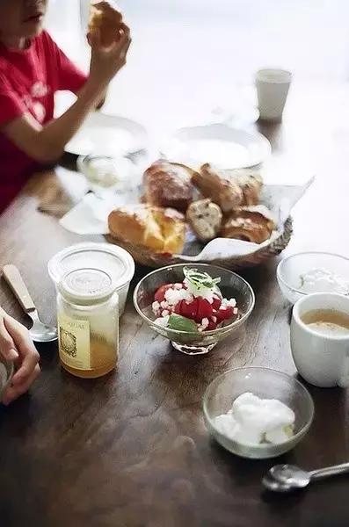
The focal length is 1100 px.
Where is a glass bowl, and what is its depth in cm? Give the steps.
Location: (189, 337)
Edge pixels: (134, 302), (252, 307)
Apparent size = √((252 − 134)² + (307 − 302)²) = 118 px
Actual size ≈ 15.1 cm
Distance = focal length × actual size / apparent size = 1100 × 15.1 / 118 = 140.8 cm
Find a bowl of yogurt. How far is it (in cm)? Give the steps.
Location: (258, 412)
Edge pixels: (203, 406), (312, 417)
Apparent size = √((312 − 203)² + (417 − 406)²) = 110 px
Actual size ≈ 12.0 cm
Distance = focal length × actual size / apparent size = 1100 × 12.0 / 110 = 120.0 cm
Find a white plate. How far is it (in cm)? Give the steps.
Location: (217, 147)
Edge pixels: (163, 145), (271, 148)
Apparent size = √((271 − 163)² + (148 − 145)²) = 108 px
Actual size ≈ 18.5 cm
Distance = focal length × actual size / apparent size = 1100 × 18.5 / 108 = 188.4 cm
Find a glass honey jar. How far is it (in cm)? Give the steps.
Location: (88, 322)
Edge pixels: (86, 269), (90, 378)
Apparent size = √((90 − 86)² + (378 − 269)²) = 109 px
Actual size ≈ 12.6 cm
Distance = focal length × actual size / apparent size = 1100 × 12.6 / 109 = 127.2 cm
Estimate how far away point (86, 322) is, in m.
1.247
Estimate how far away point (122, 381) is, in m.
1.281
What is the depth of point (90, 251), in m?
1.414
